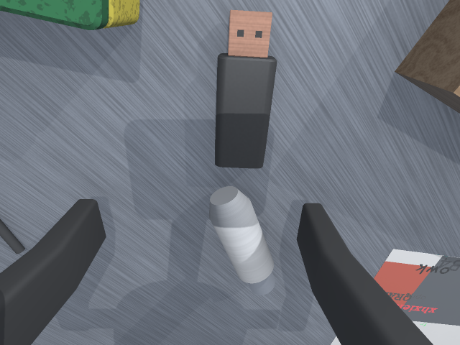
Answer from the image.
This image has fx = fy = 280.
Determine whether the USB stick is positioned to the right of the gripper in the frame. Answer in JSON.

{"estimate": true}

Is the point at (78, 160) at a distance of less than 7 cm from the tips of the gripper fingers? Answer in JSON.

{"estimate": true}

What left/right and up/down correction puts the point at (74, 129) dead ahead of the jaws, in centimeters? Round it. Answer in JSON. Use signs: + is right and down.

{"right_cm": -5, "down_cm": -3}

Lateral shift needed to align the end effector with the point at (153, 212), in centimeters? Round it. Answer in JSON. Use signs: + is right.

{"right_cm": -2}

